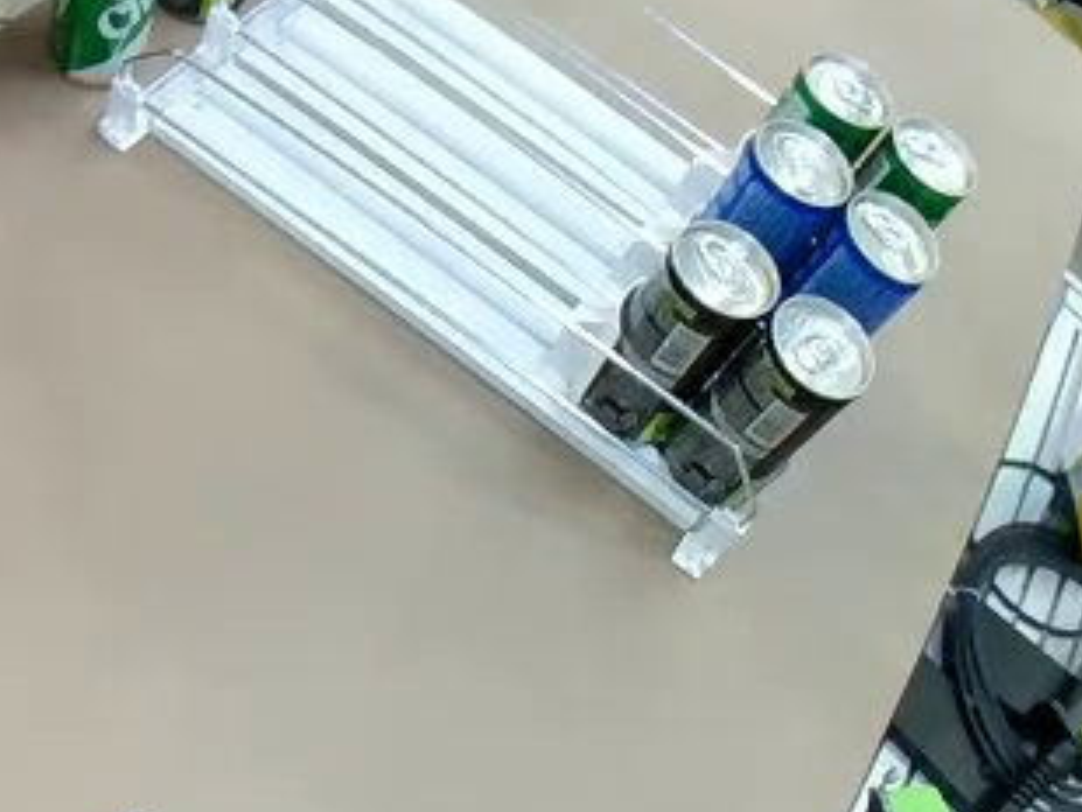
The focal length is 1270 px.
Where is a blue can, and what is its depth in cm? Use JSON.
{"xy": [789, 183], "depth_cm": 54.7}
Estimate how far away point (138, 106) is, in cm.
61.3
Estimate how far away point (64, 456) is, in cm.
54.0
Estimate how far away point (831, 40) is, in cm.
84.7
